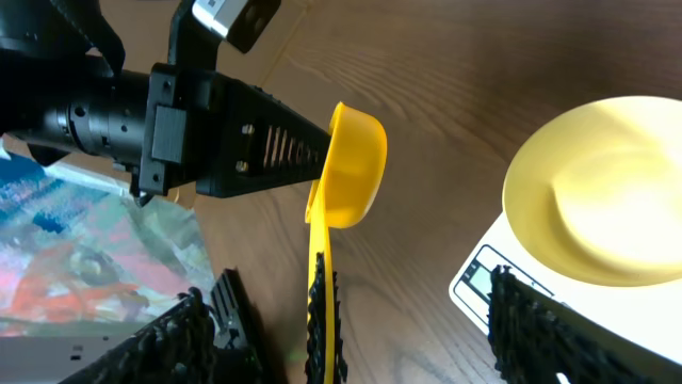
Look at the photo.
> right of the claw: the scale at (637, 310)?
yes
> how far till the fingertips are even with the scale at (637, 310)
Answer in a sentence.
The gripper's remaining advance to be level with the scale at (637, 310) is 9.7 cm.
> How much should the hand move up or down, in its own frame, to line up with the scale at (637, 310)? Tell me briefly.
It's 9.0 cm down.
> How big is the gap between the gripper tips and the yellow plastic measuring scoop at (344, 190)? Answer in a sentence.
The separation between the fingertips and the yellow plastic measuring scoop at (344, 190) measures 8.5 cm.
